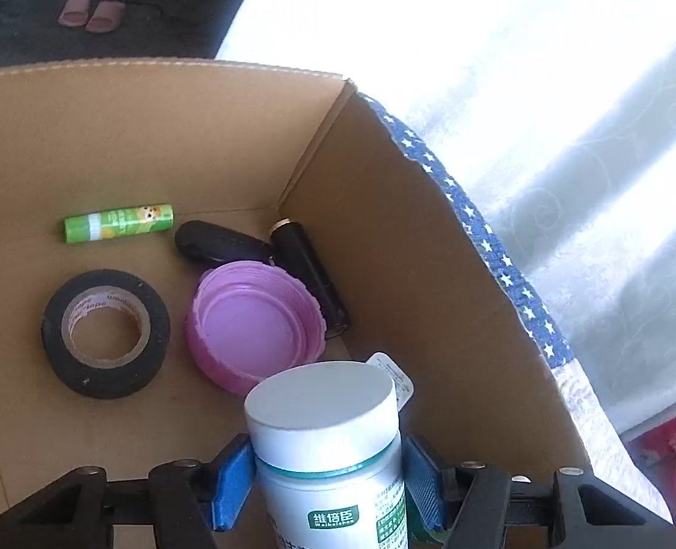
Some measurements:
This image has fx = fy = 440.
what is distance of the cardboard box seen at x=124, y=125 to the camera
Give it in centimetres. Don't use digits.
Eighteen centimetres.
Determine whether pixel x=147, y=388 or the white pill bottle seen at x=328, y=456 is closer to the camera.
The white pill bottle seen at x=328, y=456.
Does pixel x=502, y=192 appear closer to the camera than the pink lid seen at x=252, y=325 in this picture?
Nope.
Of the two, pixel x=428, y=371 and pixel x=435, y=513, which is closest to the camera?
Pixel x=435, y=513.
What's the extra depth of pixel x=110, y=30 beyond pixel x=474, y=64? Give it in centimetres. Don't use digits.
Seventy-four centimetres.
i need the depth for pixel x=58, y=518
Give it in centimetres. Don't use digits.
Six centimetres.
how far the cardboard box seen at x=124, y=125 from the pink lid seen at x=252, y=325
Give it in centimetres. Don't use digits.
Twelve centimetres.
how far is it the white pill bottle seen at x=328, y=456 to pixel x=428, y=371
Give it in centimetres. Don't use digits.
Thirteen centimetres.
